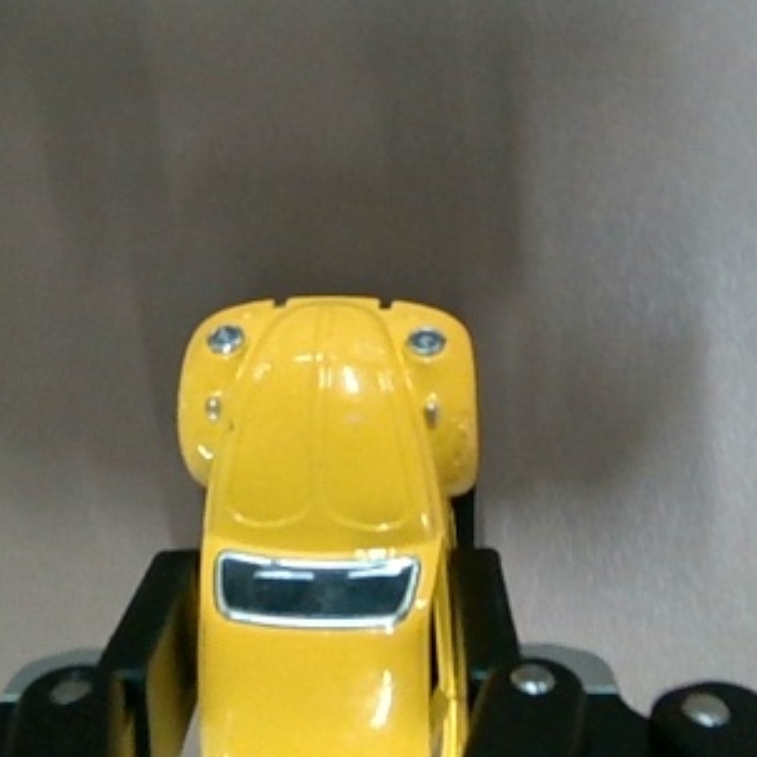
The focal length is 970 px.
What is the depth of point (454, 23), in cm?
15.3
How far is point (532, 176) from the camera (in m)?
0.156
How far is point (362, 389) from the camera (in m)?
0.134
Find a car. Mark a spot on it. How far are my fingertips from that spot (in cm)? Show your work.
Where the fingertips would meet: at (328, 595), depth: about 16.4 cm
Car: at (319, 600), depth: about 12.7 cm
Ahead = object depth - fingertip depth = 12.7 - 16.4 = -3.7 cm
Right of the fingertips: about 0.1 cm
Down from the fingertips: about -1.3 cm
Straight-line distance = sqrt(ahead^2 + right^2 + down^2) = sqrt((-3.7)^2 + 0.1^2 + (-1.3)^2) = 3.9 cm
